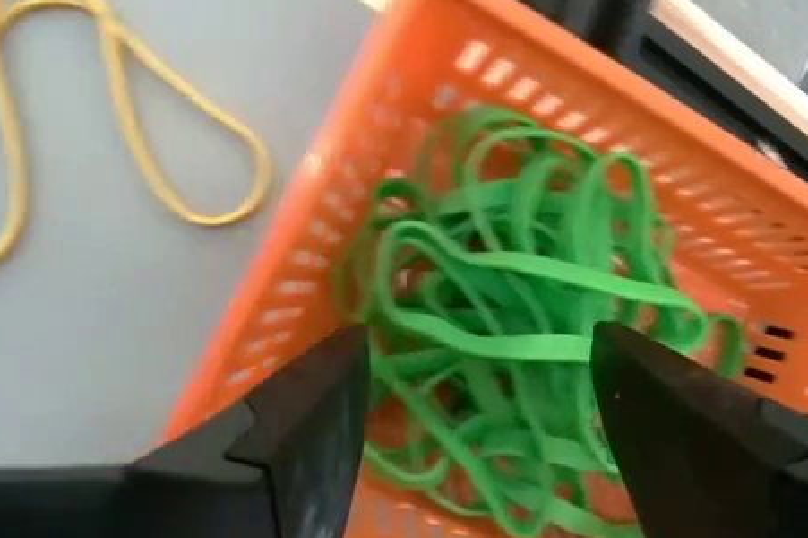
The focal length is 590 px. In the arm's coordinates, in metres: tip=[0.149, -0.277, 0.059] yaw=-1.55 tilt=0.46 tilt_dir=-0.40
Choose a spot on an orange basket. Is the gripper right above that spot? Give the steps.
Orange basket: pixel (780, 266)
Going straight down, the gripper lands at: (455, 339)
Error right in the picture ≈ 0.094 m
Error up in the picture ≈ 0.017 m
Picture right, in the arm's axes = (cos(yaw), sin(yaw)) = (cos(-1.55), sin(-1.55)) = (0.021, -1.000)
Picture up, in the arm's axes = (-sin(yaw), cos(yaw)) = (1.000, 0.021)
Move = error right · picture right + error up · picture up = 0.094 · (0.021, -1.000) + 0.017 · (1.000, 0.021) = (0.019, -0.094) m
Target = tip + move = (0.149, -0.277) + (0.019, -0.094) = (0.168, -0.371) m
Distance to move = √(0.019² + (-0.094)²) = 0.096 m
Lined up (within 0.02 m)? 0.096 ≥ 0.02, so no
